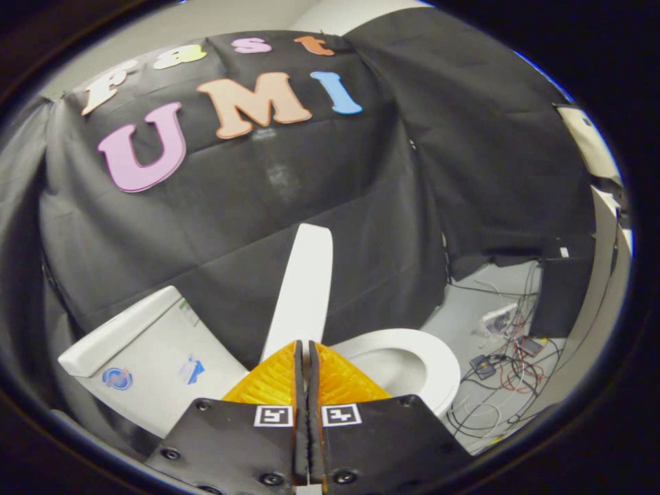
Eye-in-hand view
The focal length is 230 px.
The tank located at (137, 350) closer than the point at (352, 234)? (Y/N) Y
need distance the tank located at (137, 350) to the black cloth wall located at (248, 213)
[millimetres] 475
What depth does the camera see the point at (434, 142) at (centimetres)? 91.0
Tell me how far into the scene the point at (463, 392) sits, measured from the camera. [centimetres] 42.4
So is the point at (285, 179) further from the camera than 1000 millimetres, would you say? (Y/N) N
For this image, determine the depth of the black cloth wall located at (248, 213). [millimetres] 578
